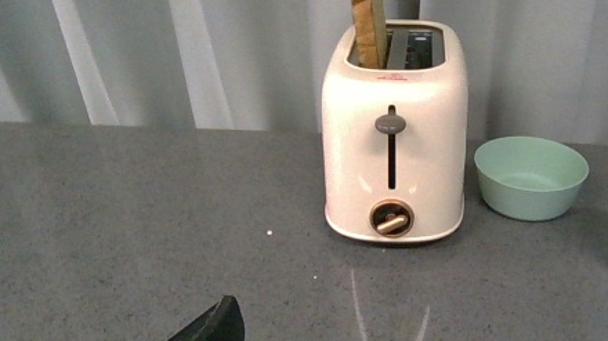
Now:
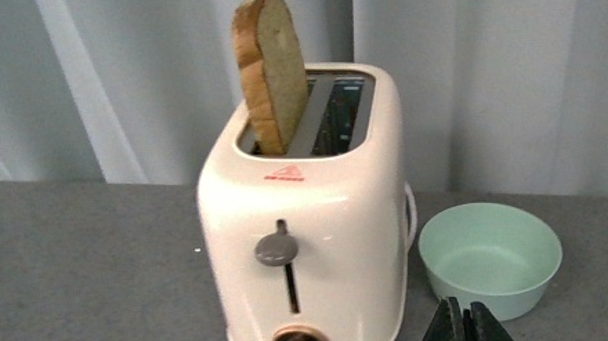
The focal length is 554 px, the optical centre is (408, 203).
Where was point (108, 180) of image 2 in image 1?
[199, 127]
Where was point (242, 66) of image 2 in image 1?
[355, 3]
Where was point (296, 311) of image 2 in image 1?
[392, 187]
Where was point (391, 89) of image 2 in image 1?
[456, 37]
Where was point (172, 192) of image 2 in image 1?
[256, 135]
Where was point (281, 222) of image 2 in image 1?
[391, 107]
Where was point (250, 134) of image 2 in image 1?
[355, 57]
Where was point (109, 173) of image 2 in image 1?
[201, 121]
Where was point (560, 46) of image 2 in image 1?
[586, 11]
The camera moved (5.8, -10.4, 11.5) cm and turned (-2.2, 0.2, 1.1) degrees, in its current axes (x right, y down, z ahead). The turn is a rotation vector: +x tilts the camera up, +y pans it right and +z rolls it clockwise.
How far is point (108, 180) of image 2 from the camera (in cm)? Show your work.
Match in image 1: (199, 127)
Lens distortion: small
Corrected for the turn = (199, 127) rotated by (2.2, -0.2, -1.1) degrees = (194, 109)
Disparity in x = 194 - 108 = 86 px
Pixels from centre = 194 - 408 = -214 px
Depth = (focal length * move right - pixels from centre * move ahead) / disparity = (554 * 5.8 - (-214) * 11.5) / 86 = (3213.2 - (-2461)) / 86 = 5674.2 / 86 = 66.0 cm
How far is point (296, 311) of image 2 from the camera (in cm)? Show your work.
Match in image 1: (392, 187)
Lens distortion: small
Corrected for the turn = (392, 187) rotated by (2.2, -0.2, -1.1) degrees = (390, 166)
Disparity in y = 166 - 311 = -145 px
Pixels from centre = 166 - 203 = -37 px
Depth = (focal length * move down - pixels from centre * move ahead) / disparity = (554 * (-10.4) - (-37) * 11.5) / (-145) = (-5761.6 - (-425.5)) / (-145) = -5336.1 / (-145) = 36.8 cm
